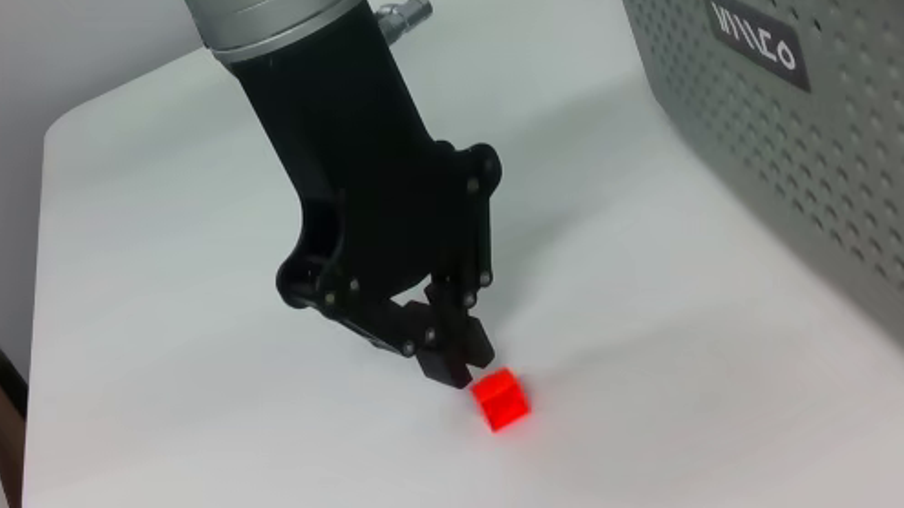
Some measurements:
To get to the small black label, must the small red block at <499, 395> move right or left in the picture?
right
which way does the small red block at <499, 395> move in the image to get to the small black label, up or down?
up
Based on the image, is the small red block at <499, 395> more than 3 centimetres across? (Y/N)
N
